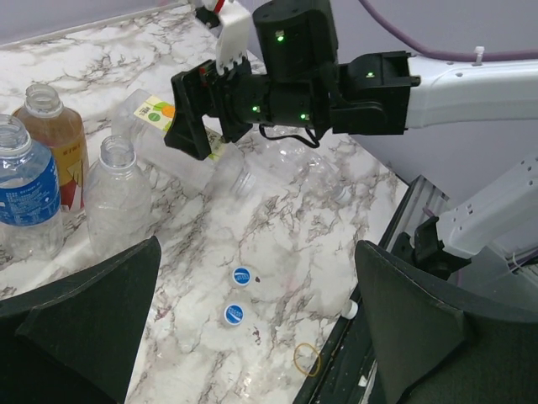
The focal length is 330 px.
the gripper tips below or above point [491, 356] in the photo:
above
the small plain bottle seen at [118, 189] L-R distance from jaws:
138 mm left
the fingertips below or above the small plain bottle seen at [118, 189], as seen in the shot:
below
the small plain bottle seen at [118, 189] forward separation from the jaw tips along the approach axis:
131 mm
